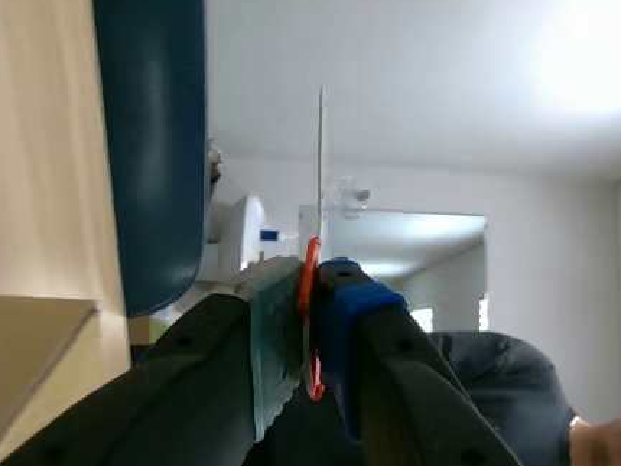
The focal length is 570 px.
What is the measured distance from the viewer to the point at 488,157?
270.9 cm

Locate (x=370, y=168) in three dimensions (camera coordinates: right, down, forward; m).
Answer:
(0.312, -0.333, 2.931)

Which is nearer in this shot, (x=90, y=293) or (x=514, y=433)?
(x=90, y=293)

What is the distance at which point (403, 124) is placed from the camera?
2.441m

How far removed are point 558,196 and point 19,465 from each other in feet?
10.205

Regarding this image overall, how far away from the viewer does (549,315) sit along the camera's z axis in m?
2.763

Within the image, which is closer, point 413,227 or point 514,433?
point 514,433

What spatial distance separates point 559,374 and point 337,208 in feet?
4.625

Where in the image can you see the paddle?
(321, 182)

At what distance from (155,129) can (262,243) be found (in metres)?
2.197

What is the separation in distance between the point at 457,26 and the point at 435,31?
7.1 cm

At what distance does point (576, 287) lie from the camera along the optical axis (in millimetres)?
2779

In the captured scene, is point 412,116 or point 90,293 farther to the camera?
point 412,116

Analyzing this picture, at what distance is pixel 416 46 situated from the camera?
187.3cm

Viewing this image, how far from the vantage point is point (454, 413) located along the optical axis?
0.071 meters

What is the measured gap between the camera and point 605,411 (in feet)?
8.730

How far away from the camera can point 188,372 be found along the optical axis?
0.081 meters

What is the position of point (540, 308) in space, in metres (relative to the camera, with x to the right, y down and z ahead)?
(1.174, 0.382, 2.772)
